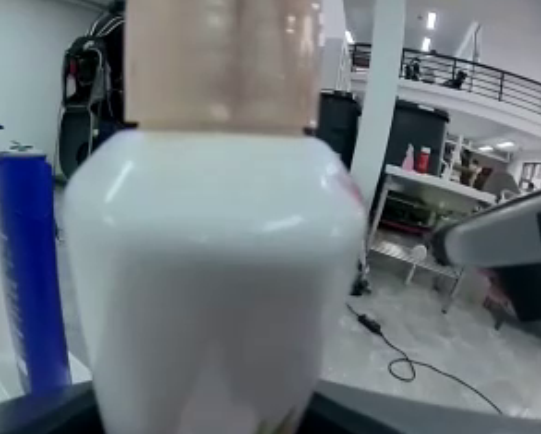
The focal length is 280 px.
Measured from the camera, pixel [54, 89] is 2.83 metres away.
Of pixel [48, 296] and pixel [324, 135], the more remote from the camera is pixel [324, 135].
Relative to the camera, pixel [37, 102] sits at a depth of 2.65 metres.
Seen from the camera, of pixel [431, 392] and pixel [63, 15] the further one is pixel [63, 15].
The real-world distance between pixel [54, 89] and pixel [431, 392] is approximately 4.63 metres.
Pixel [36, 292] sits 0.11 metres from the camera.
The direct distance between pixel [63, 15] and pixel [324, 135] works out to 3.65 metres.
